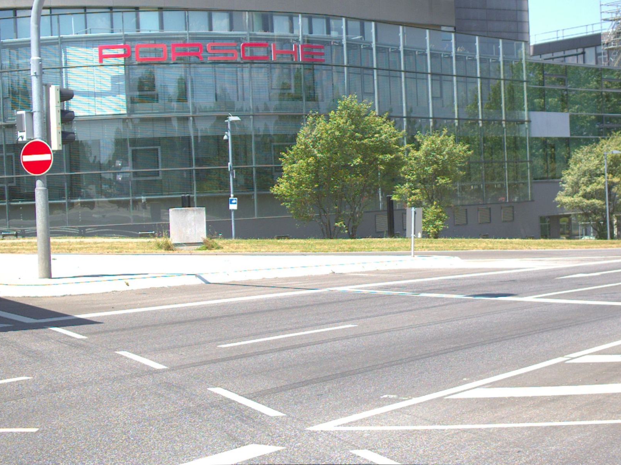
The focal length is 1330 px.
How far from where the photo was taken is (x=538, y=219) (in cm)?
7329

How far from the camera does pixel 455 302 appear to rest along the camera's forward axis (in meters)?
21.0

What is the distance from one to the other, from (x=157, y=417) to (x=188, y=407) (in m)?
0.53

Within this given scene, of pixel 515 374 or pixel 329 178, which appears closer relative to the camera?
pixel 515 374

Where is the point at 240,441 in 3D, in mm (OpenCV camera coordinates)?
(-466, 1387, 8869)

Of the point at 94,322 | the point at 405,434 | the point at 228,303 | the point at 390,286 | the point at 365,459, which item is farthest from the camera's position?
the point at 390,286

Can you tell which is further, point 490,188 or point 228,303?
point 490,188

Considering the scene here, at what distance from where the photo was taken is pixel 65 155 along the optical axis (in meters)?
22.4

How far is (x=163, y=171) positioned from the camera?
5532 centimetres

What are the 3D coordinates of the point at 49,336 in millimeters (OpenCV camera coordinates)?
(-3039, 1199, 15487)

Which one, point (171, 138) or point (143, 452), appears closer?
point (143, 452)

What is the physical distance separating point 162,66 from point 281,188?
7527mm

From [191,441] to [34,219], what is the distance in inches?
1900

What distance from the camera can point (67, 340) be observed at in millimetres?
15123

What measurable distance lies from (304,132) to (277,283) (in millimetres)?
33692

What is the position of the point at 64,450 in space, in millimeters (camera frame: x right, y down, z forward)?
(-1578, 1393, 8544)

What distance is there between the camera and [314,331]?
16.5 m

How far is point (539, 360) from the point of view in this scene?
44.1ft

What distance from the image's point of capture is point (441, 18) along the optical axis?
252ft

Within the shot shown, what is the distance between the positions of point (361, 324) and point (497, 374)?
4970 mm

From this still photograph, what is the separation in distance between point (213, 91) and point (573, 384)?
44.9 meters

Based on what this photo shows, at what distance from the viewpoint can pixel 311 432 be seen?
930 centimetres

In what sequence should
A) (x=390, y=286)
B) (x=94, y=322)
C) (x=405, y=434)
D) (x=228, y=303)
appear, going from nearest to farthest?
(x=405, y=434) < (x=94, y=322) < (x=228, y=303) < (x=390, y=286)
